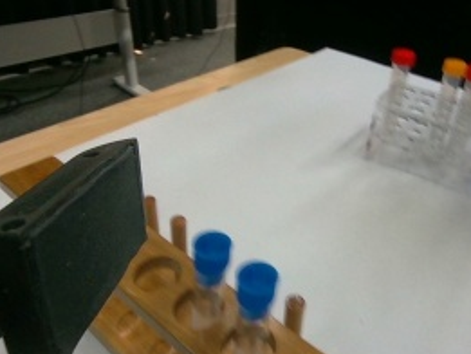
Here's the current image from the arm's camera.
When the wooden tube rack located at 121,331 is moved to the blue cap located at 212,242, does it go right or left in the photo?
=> right
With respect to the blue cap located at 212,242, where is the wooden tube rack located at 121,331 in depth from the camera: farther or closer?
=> farther
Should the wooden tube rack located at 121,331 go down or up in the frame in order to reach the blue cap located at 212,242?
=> up
